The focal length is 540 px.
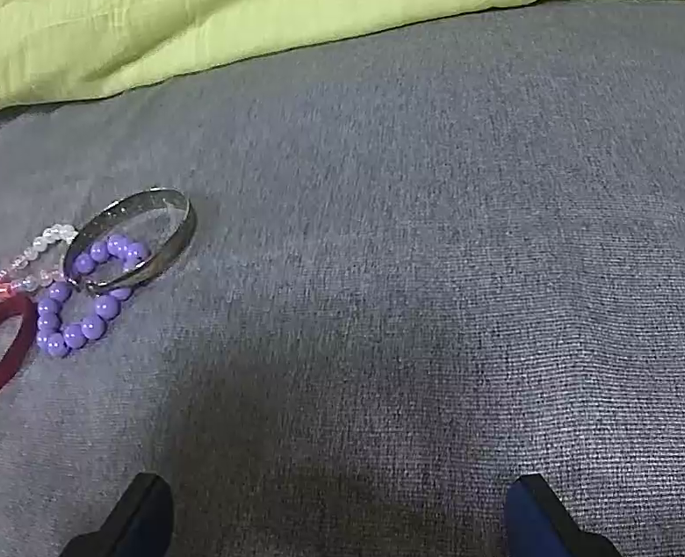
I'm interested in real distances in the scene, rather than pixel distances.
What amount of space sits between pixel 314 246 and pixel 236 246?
0.104 ft

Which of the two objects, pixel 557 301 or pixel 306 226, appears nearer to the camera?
pixel 557 301

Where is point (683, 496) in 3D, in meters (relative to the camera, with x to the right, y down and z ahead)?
(0.081, 0.049, 0.101)

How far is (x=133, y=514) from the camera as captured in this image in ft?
0.293

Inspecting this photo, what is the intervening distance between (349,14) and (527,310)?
0.773 feet

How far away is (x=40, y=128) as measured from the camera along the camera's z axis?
36.3cm

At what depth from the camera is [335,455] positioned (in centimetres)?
13.3

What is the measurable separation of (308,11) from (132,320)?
0.226m

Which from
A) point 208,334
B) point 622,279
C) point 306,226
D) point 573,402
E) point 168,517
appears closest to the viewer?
point 168,517

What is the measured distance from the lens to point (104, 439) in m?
0.156

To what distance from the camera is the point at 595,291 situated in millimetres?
146

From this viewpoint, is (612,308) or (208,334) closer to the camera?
(612,308)

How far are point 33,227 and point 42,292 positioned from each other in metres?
0.069

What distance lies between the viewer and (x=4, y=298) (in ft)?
0.729

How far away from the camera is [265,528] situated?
12.4cm

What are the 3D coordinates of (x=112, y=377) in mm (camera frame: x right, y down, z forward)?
(-79, 33, 172)

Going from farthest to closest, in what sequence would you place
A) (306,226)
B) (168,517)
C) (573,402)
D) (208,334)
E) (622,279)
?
(306,226)
(208,334)
(622,279)
(573,402)
(168,517)

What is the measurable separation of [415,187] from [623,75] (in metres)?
0.127

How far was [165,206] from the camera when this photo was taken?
23.2cm

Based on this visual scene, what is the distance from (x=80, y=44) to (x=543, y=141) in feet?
1.023

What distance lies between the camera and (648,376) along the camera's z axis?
0.124 metres

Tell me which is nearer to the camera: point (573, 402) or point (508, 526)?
point (508, 526)

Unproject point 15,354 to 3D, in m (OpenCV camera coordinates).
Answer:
(-0.136, 0.029, 0.194)
